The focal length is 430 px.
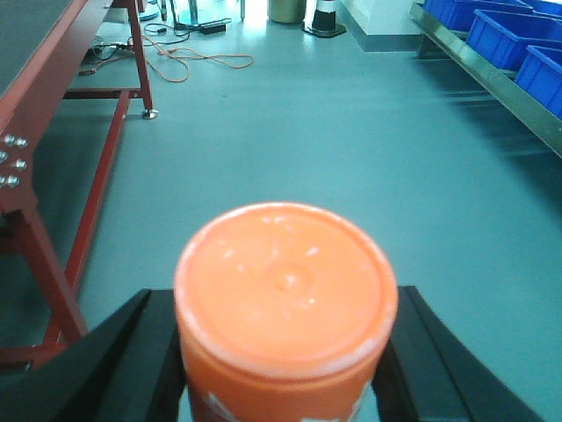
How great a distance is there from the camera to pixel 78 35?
1.023 m

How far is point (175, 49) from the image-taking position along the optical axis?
259.5cm

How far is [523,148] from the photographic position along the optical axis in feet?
6.749

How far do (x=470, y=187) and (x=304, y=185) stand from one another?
0.695m

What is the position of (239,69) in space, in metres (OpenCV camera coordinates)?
(-0.185, -0.697, 2.467)

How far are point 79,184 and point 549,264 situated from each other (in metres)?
1.753

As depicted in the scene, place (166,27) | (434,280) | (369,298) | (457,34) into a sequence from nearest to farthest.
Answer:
(369,298) < (434,280) < (457,34) < (166,27)

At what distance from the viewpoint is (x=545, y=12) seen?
2.273 meters

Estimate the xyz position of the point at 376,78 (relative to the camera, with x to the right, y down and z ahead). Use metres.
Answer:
(0.592, -0.642, 2.472)

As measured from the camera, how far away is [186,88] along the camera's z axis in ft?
7.502

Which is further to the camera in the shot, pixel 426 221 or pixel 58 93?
pixel 426 221

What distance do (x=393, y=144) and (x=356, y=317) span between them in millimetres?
2004

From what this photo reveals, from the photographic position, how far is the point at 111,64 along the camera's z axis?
7.813ft

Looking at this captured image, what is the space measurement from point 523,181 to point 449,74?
94.2 centimetres

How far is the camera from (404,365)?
96 mm

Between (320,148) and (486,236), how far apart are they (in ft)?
2.499

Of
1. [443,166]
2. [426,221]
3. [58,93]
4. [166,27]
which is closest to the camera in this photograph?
[58,93]

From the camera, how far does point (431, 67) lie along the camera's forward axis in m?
2.603

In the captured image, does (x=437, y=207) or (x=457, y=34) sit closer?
(x=437, y=207)

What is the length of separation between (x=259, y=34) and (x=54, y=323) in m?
2.217

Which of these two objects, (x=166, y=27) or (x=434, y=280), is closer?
(x=434, y=280)

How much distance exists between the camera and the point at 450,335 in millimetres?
108

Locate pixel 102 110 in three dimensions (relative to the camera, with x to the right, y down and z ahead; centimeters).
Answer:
(-80.8, -38.8, 207.7)
